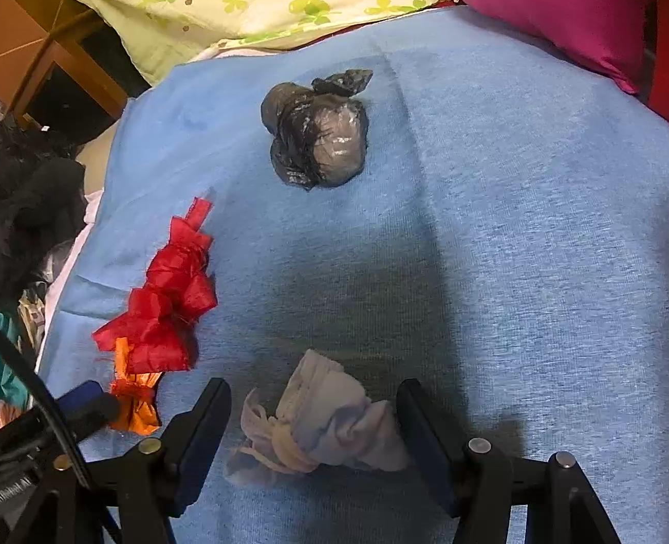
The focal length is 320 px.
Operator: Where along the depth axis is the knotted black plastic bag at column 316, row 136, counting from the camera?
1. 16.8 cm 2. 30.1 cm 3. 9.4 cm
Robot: 1. 16.8 cm
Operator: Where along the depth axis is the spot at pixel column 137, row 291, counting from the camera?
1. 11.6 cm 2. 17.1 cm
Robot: 2. 17.1 cm
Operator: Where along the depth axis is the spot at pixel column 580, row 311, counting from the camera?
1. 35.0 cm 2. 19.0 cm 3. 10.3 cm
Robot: 3. 10.3 cm
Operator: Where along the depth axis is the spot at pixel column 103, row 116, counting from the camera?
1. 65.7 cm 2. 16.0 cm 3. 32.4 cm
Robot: 1. 65.7 cm
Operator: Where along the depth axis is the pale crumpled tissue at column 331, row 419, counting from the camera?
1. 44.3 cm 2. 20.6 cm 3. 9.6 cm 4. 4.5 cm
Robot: 3. 9.6 cm
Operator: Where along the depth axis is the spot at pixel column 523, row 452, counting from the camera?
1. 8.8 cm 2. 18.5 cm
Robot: 1. 8.8 cm
